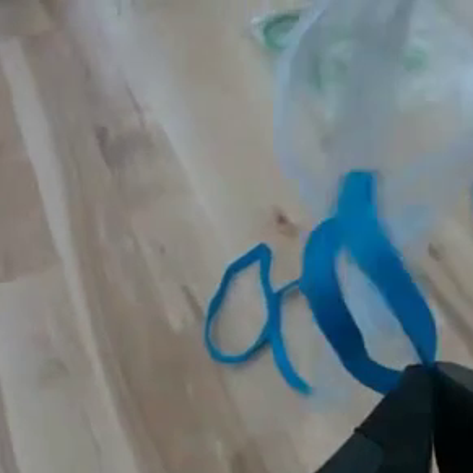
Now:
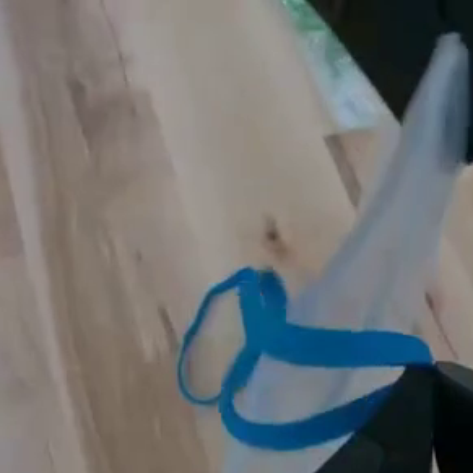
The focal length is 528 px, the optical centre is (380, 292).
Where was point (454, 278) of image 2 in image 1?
[452, 231]
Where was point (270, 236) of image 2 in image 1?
[280, 220]
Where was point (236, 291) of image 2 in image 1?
[255, 265]
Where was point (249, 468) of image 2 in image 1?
[280, 413]
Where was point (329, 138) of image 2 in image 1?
[321, 141]
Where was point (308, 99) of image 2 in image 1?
[300, 114]
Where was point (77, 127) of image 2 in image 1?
[101, 159]
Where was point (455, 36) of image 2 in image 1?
moved
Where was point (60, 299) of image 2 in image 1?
[93, 291]
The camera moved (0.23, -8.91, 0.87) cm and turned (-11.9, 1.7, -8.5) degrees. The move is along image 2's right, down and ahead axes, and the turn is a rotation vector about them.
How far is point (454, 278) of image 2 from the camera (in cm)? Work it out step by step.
Same point in image 1: (452, 231)
Lens distortion: small
Without the rotation = (452, 231) rotated by (11.9, -1.7, 8.5) degrees = (456, 127)
Shift in y = 127 - 278 = -151 px
Pixels from centre = 127 - 292 = -165 px
Depth = (focal length * move down - pixels from centre * move ahead) / shift = (528 * (-8.91) - (-165) * 0.87) / (-151) = (-4704.48 - (-143.55)) / (-151) = -4560.93 / (-151) = 30.2 cm
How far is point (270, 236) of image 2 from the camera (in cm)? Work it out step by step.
Same point in image 1: (280, 220)
Lens distortion: small
Without the rotation = (280, 220) rotated by (11.9, -1.7, 8.5) degrees = (279, 86)
Shift in y = 86 - 236 = -150 px
Pixels from centre = 86 - 292 = -206 px
Depth = (focal length * move down - pixels from centre * move ahead) / shift = (528 * (-8.91) - (-206) * 0.87) / (-150) = (-4704.48 - (-179.22)) / (-150) = -4525.26 / (-150) = 30.2 cm
